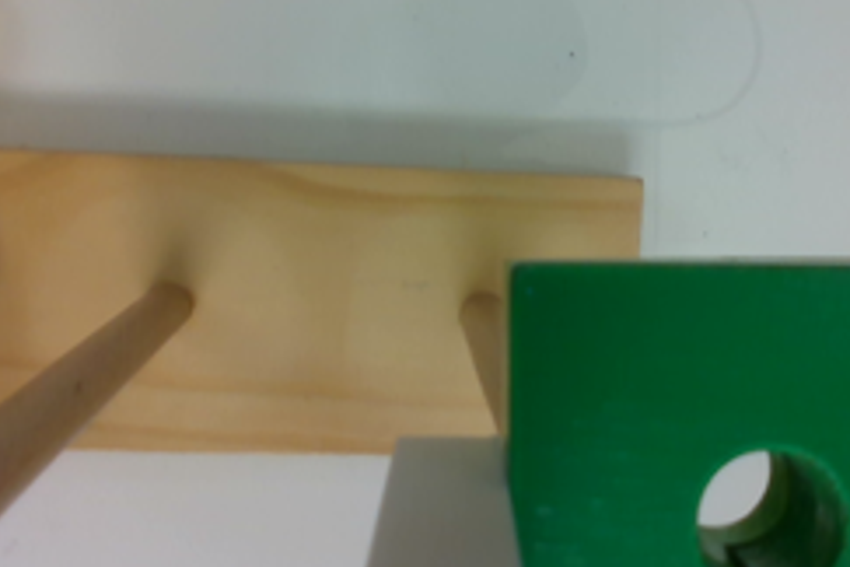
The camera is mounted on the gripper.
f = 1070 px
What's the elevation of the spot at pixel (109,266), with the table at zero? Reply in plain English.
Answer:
Its height is 0.8 inches.
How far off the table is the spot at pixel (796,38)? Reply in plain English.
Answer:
It's 0.0 inches up.
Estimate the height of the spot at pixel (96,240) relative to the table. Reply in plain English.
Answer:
Its height is 0.8 inches.
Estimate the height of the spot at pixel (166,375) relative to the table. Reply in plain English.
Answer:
Its height is 0.8 inches.
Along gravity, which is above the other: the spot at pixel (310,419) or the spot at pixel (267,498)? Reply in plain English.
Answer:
The spot at pixel (310,419) is higher.
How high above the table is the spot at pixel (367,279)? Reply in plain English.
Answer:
Its height is 0.8 inches.
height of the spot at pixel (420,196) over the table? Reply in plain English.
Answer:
Its height is 0.8 inches.
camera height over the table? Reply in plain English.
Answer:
It's 13.2 inches up.
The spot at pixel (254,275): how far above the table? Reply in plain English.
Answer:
It's 0.8 inches up.
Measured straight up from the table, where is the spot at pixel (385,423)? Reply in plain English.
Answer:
Its height is 0.8 inches.
